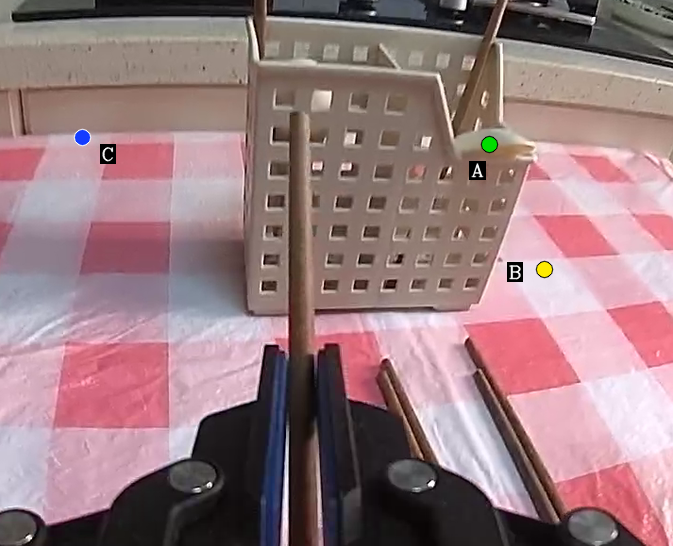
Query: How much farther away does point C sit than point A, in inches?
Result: That's about 7.7 inches.
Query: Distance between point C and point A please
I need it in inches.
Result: About 14.1 inches apart.
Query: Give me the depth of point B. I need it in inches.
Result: Somewhere near 15.7 inches.
